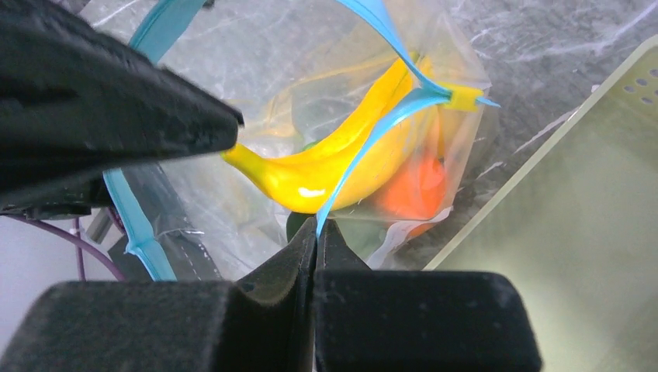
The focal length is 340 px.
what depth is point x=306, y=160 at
Relative to the camera, point x=306, y=160 sits at a depth of 21.6 cm.
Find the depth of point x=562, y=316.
Measured from the camera, point x=562, y=316 is 29.1 cm away.
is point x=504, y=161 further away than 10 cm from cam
yes
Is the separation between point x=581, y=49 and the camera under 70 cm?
yes
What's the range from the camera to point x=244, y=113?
The distance from the camera to point x=244, y=113 is 39.1 cm.
